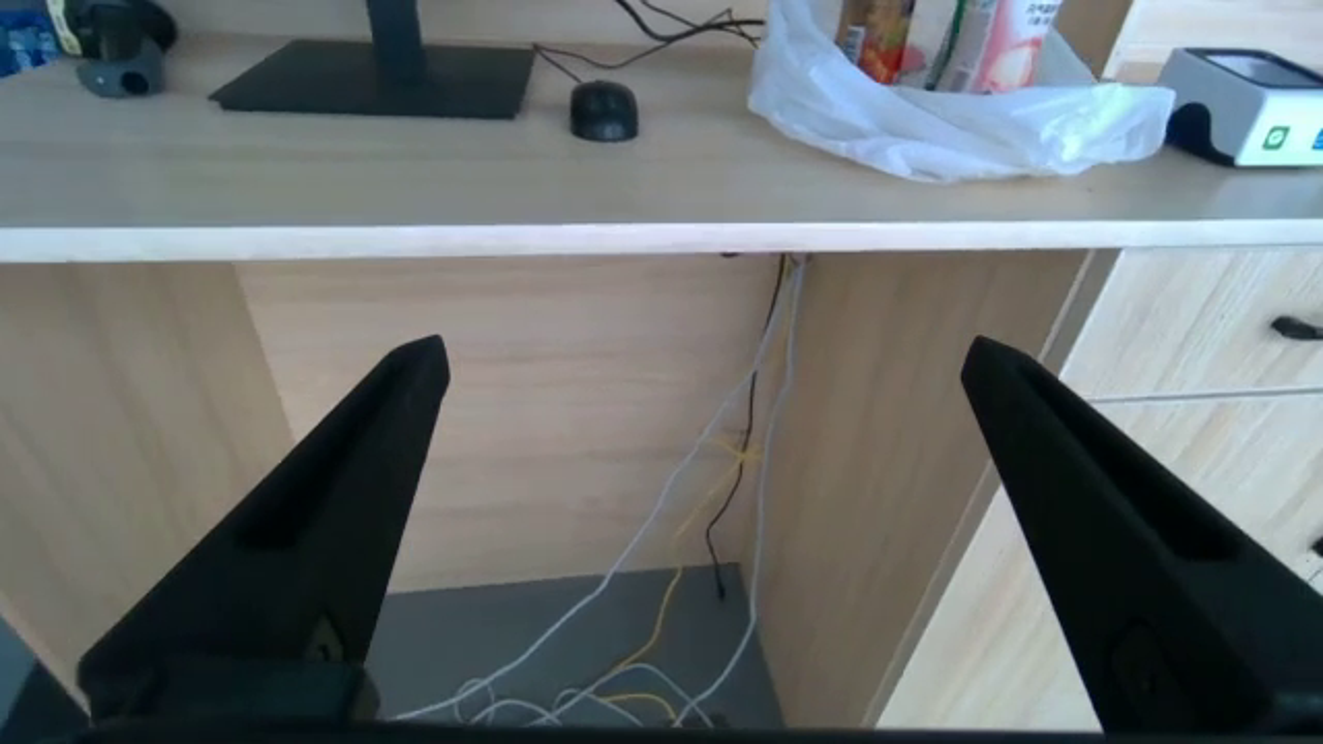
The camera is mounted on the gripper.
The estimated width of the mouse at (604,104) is 47 mm.
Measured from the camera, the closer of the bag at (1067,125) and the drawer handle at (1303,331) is the bag.
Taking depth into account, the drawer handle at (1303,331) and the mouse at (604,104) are 545 mm apart.
